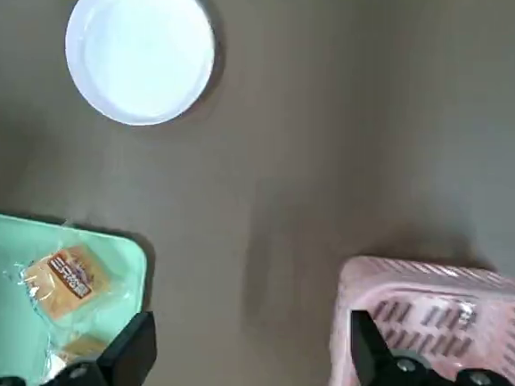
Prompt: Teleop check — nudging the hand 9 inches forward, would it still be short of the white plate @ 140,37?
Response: Yes.

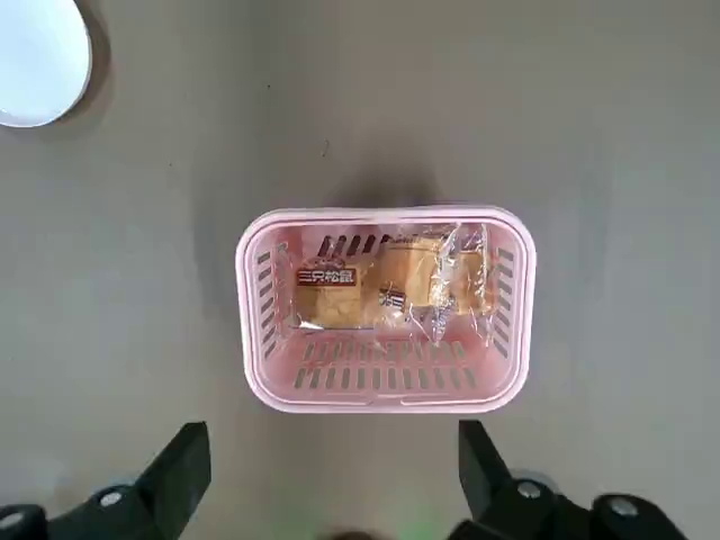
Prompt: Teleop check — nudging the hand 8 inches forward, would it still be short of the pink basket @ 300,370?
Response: Yes.

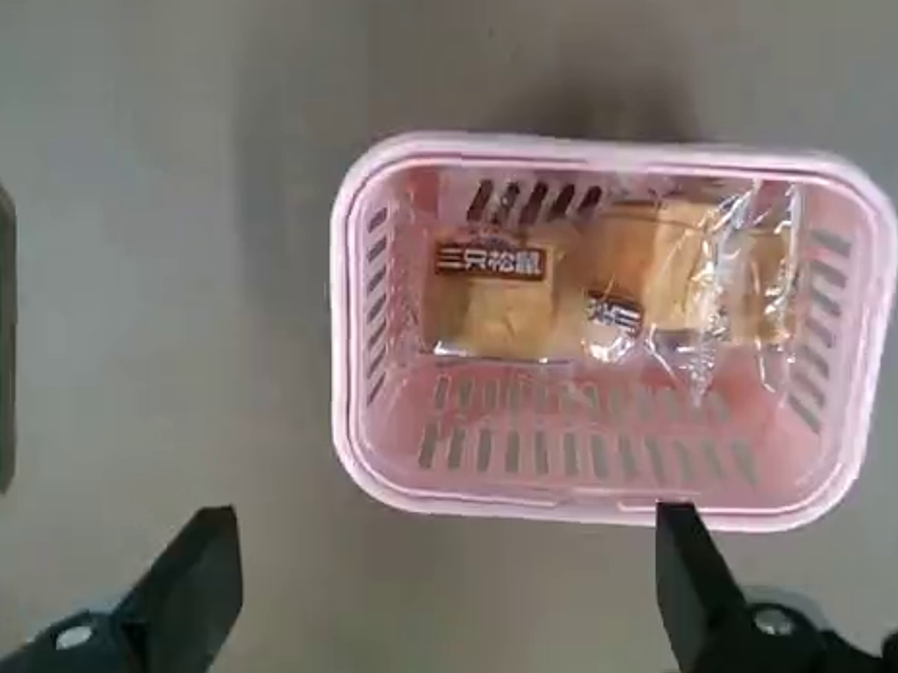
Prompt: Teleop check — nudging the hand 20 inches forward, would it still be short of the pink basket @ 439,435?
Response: No.

